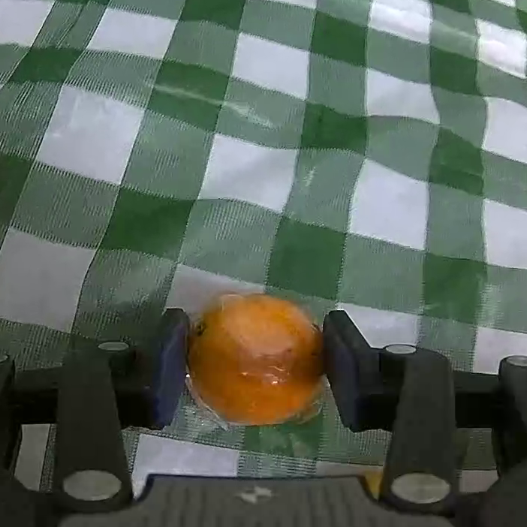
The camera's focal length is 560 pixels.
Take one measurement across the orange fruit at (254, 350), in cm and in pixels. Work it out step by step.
Actual size ≈ 3.5 cm
Edges: (254, 293), (254, 426)
Size in pixels = 426 - 293 = 133 px
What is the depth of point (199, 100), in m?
0.220
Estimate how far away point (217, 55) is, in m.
0.235
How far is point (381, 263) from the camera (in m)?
0.210
